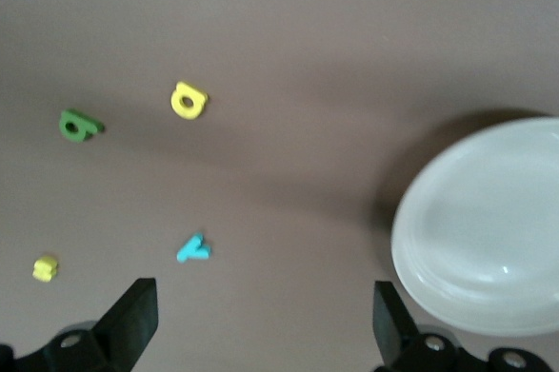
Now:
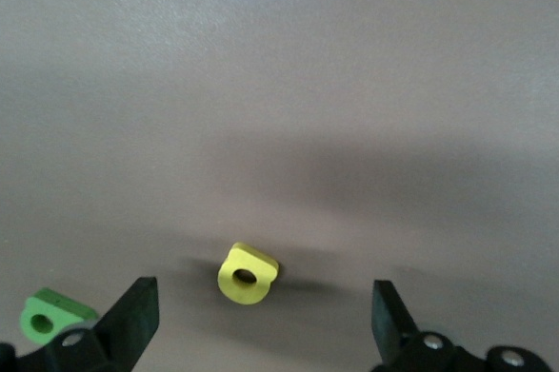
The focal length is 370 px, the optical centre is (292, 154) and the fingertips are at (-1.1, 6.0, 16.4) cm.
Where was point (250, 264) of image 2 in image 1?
[190, 94]
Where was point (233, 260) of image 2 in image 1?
[180, 90]
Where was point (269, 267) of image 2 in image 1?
[201, 97]
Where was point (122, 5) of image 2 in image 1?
out of view
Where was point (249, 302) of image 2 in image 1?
[190, 117]
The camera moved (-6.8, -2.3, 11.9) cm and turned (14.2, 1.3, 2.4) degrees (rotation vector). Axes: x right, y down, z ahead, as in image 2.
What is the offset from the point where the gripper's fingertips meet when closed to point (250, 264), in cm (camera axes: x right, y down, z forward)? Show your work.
Match in image 1: (190, 94)
Lens distortion: small
Corrected for the turn = (190, 94) rotated by (-14.2, -1.3, -2.4) degrees = (181, 191)
Parallax in y = 191 - 264 = -73 px
Pixels from centre = 191 - 154 = 37 px
Depth = (focal length * move down - pixels from centre * move ahead) / parallax = (370 * (-2.3) - 37 * 11.9) / (-73) = (-851 - 440.3) / (-73) = -1291.3 / (-73) = 17.7 cm
Right of the camera = (x - centre x) * depth / focal length = (250 - 292) * 17.7 / 370 = -2.0 cm
Down from the camera = (y - centre y) * depth / focal length = (264 - 154) * 17.7 / 370 = 5.3 cm
From the fingertips = (right, down, depth) - fingertips = (-2.0, 5.3, 17.7) - (-1.1, 6.0, 16.4) = (-0.9, -0.7, 1.3) cm
Between the fingers? maybe
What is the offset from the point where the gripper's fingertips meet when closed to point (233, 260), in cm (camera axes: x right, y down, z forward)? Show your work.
Match in image 1: (180, 90)
Lens distortion: small
Corrected for the turn = (180, 90) rotated by (-14.2, -1.3, -2.4) degrees = (171, 187)
Parallax in y = 187 - 260 = -73 px
Pixels from centre = 187 - 154 = 33 px
Depth = (focal length * move down - pixels from centre * move ahead) / parallax = (370 * (-2.3) - 33 * 11.9) / (-73) = (-851 - 392.7) / (-73) = -1243.7 / (-73) = 17.0 cm
Right of the camera = (x - centre x) * depth / focal length = (233 - 292) * 17.0 / 370 = -2.7 cm
Down from the camera = (y - centre y) * depth / focal length = (260 - 154) * 17.0 / 370 = 4.9 cm
From the fingertips = (right, down, depth) - fingertips = (-2.7, 4.9, 17.0) - (-1.1, 6.0, 16.4) = (-1.6, -1.1, 0.6) cm
Between the fingers? maybe
